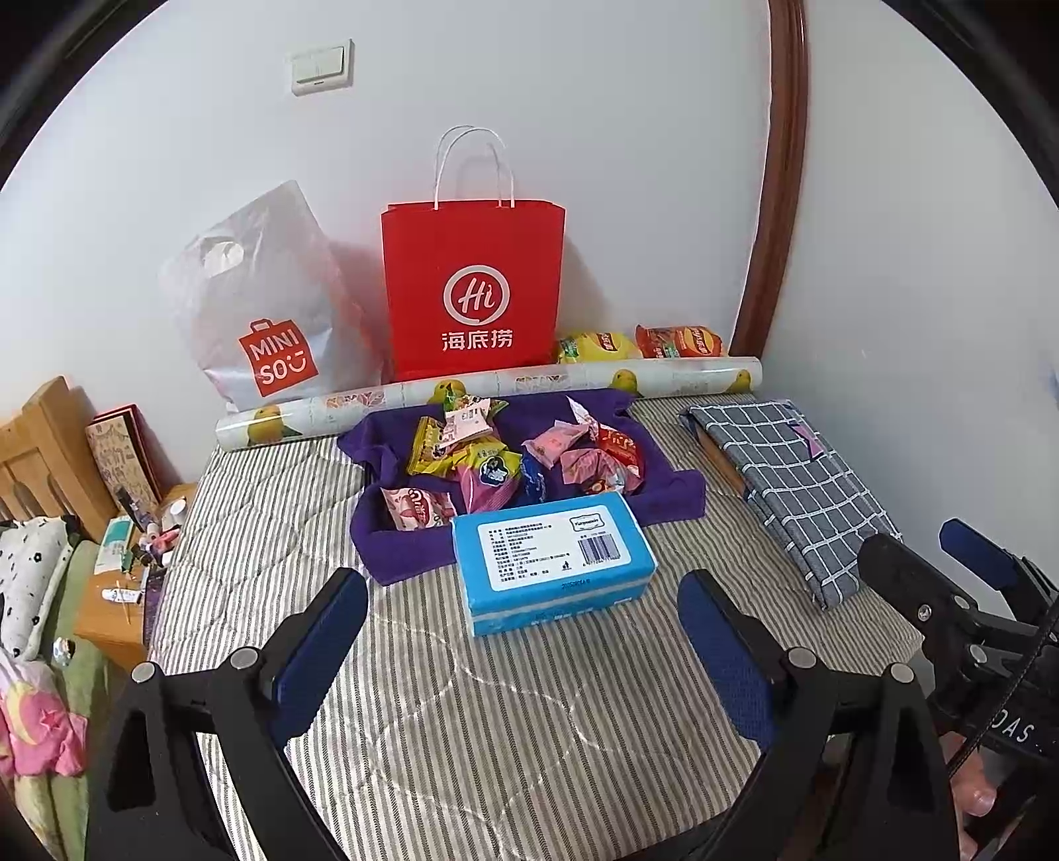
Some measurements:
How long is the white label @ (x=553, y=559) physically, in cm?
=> 11.5 cm.
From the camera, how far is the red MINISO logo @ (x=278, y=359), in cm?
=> 44.5 cm.
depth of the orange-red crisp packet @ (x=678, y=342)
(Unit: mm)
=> 678 mm.
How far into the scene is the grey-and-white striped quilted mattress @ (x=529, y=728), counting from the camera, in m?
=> 0.259 m.
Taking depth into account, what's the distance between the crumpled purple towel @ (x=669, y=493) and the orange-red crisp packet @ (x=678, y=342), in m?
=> 0.386 m.
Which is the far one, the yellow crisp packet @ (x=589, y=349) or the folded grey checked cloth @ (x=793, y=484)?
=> The yellow crisp packet.
